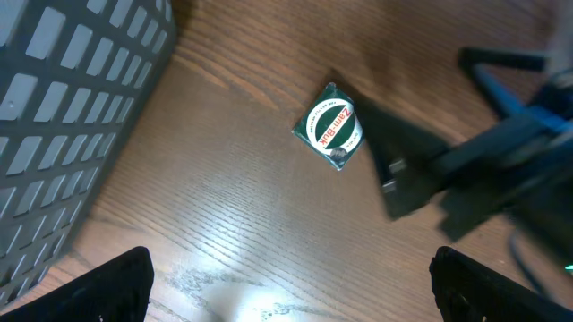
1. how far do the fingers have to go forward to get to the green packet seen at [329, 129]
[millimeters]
Roughly 203 millimeters ahead of the tips.
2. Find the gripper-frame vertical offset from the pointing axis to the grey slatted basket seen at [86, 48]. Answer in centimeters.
It's 5.7 centimeters up in the gripper's frame.
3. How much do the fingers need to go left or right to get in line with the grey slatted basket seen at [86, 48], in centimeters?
Probably 12.3 centimeters to the left.
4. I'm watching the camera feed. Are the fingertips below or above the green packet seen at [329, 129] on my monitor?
The fingertips appear below the green packet seen at [329, 129] in the shot.
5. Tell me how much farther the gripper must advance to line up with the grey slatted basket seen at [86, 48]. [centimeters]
11.8 centimeters from the fingertips.
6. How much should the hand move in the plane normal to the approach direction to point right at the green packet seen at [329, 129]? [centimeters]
It's 4.1 centimeters to the right and 2.6 centimeters down.
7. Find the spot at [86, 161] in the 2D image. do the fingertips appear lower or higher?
The fingertips are lower in the 2D image.
